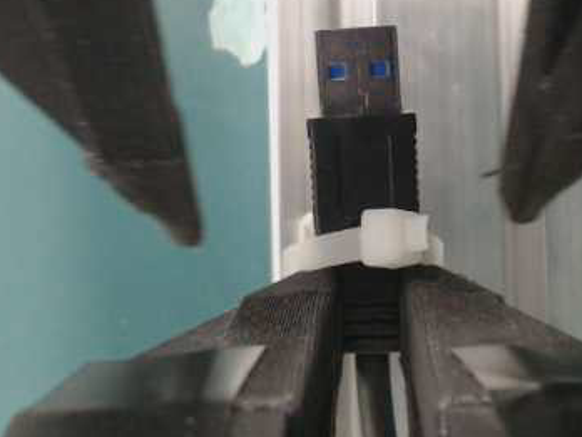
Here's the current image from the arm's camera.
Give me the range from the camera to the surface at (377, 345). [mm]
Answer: 157 mm, roughly.
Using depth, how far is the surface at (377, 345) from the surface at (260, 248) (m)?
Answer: My estimate is 0.061 m.
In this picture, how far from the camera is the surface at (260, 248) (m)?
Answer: 0.214 m or so.
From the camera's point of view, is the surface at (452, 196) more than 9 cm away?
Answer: Yes.
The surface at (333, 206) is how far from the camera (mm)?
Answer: About 153 mm.
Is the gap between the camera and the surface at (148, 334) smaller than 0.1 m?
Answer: No.
